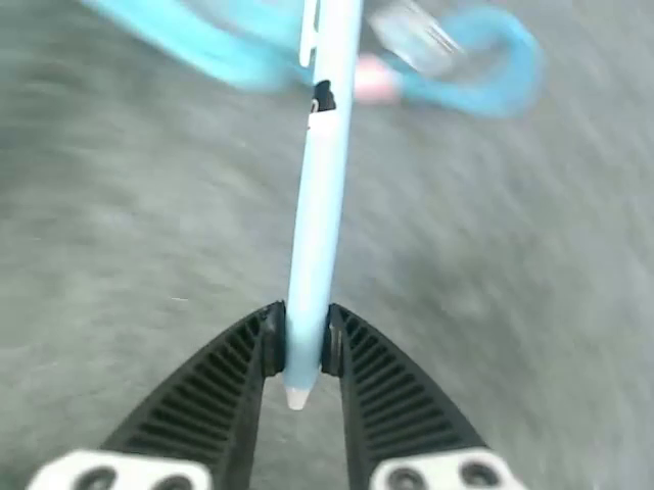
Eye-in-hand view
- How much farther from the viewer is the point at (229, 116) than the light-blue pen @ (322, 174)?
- 10.1 cm
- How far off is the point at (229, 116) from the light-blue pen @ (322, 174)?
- 12.0 cm
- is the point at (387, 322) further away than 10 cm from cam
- yes
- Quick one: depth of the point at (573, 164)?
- 25.4 cm
